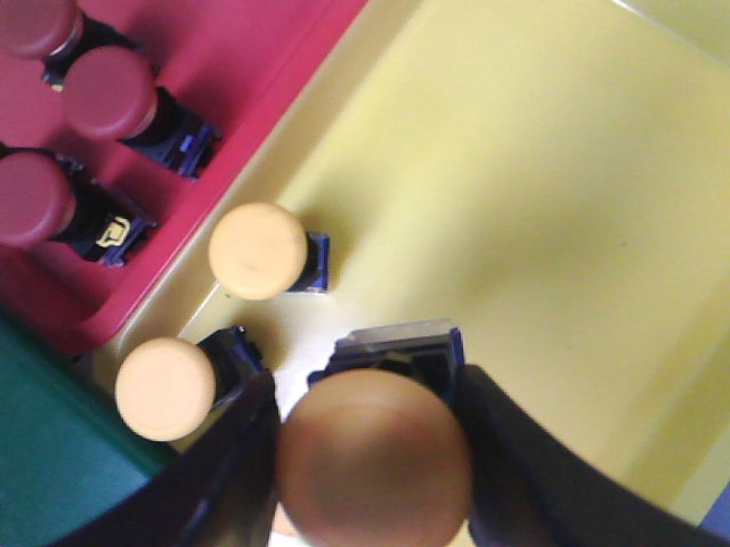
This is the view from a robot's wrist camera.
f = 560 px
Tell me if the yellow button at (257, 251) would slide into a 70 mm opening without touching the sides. Yes.
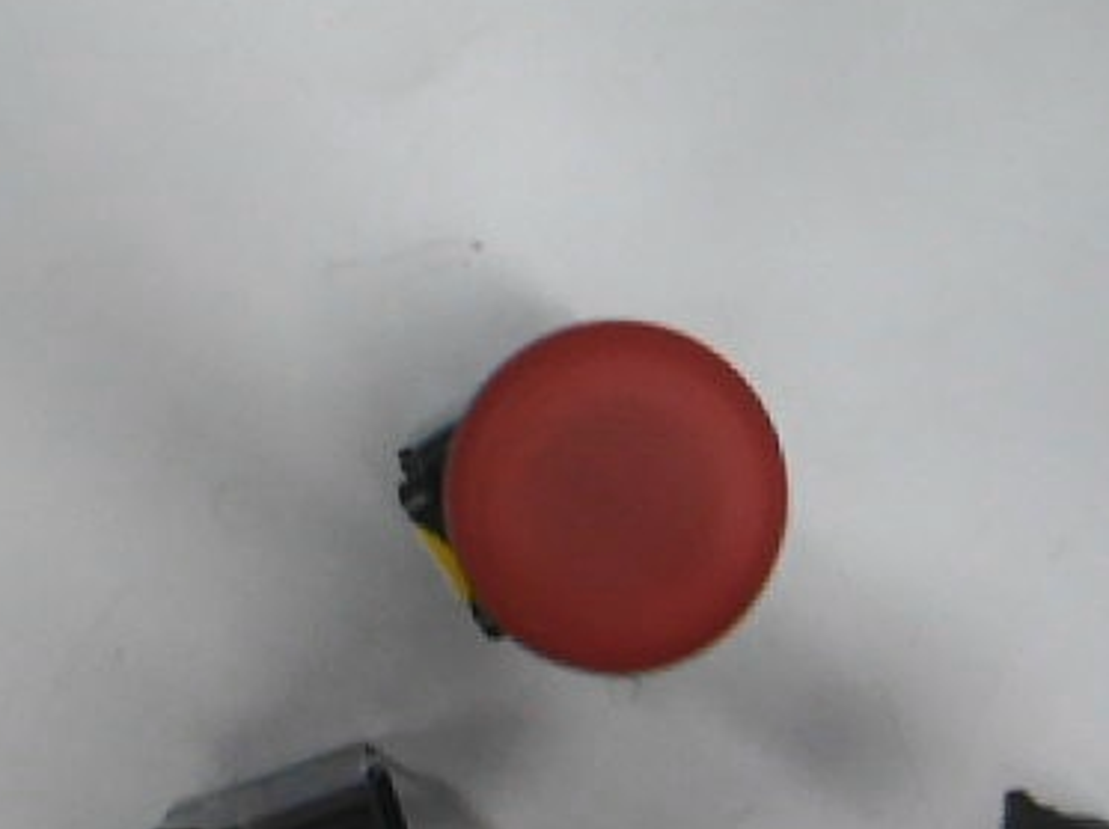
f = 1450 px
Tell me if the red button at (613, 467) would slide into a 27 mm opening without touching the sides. No.
